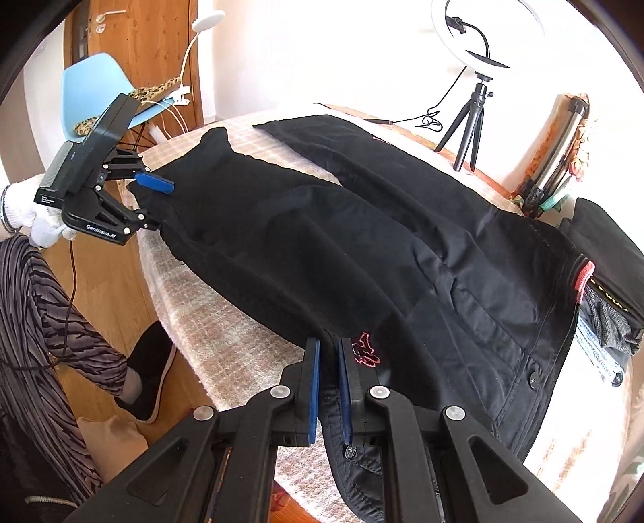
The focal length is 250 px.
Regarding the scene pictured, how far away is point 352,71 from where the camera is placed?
1.825 feet

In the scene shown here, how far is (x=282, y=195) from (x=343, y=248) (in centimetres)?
9.6

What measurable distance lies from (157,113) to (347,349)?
0.928 meters

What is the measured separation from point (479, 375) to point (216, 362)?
0.730ft

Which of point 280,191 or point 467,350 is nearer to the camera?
point 467,350

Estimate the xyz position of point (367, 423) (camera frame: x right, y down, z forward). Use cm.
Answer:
(1.4, 4.6, 6.8)

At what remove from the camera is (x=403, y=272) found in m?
0.231

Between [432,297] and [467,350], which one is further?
[432,297]

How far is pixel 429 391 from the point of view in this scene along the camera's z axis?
13.9 centimetres

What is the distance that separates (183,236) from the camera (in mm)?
211

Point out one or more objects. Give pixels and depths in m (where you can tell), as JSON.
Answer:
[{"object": "blue chair", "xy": [101, 88]}, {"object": "small red logo", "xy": [364, 349], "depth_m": 0.171}, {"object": "tripod", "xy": [471, 122], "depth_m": 0.351}]

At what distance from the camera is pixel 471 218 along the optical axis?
30.2 cm

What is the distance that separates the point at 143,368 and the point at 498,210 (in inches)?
29.74

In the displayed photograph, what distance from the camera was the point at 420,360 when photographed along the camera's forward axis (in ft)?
0.496

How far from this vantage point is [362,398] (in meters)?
0.076

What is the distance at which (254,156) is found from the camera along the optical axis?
363 mm

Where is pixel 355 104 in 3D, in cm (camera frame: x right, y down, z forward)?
(9.7, -54.0, 63.2)

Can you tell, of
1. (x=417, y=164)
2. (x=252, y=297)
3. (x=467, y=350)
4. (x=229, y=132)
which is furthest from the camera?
(x=229, y=132)
